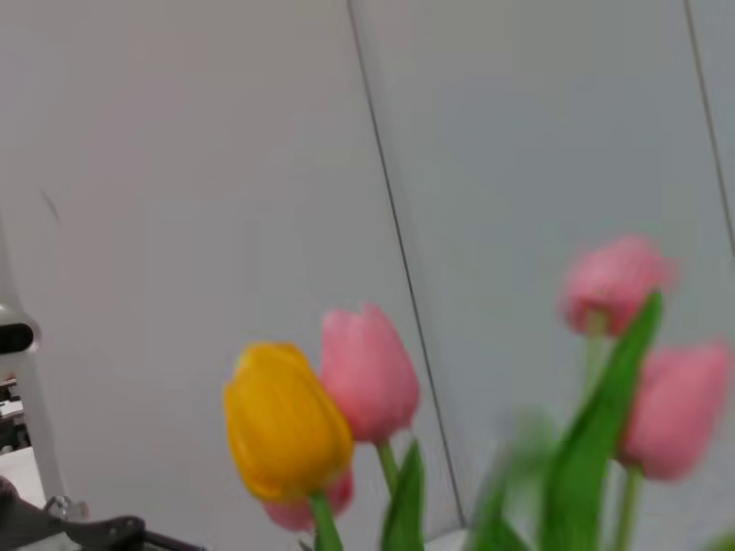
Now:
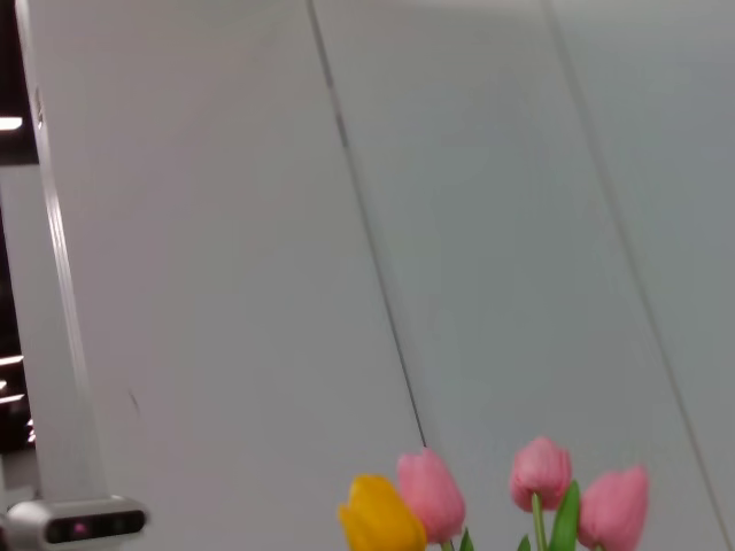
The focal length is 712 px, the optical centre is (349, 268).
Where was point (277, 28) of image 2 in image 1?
out of view
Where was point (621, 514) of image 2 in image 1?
[678, 420]
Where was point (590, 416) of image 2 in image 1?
[609, 240]
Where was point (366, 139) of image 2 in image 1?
out of view
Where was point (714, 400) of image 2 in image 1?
out of view
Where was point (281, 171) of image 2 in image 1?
out of view
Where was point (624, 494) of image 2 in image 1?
[685, 386]
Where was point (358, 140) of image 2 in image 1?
out of view
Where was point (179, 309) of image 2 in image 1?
[103, 91]
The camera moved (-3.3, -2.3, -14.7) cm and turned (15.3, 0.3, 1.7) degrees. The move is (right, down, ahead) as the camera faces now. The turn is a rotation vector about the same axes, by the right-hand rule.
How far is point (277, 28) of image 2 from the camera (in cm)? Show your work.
Same point in image 1: out of view, so can't triangulate
Depth ~ 93.0 cm
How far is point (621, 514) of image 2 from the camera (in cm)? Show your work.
Same point in image 1: (678, 420)
Lens distortion: small
With the camera's turn undone = (678, 420) rotated by (-15.3, -0.3, -1.7) degrees = (713, 624)
Disparity in y = 624 - 514 = 110 px
Pixels from centre = 624 - 268 = 356 px
Depth = (focal length * move down - pixels from centre * move ahead) / disparity = (712 * (-2.3) - 356 * (-14.7)) / 110 = (-1637.6 - (-5233.2)) / 110 = 3595.6 / 110 = 32.7 cm
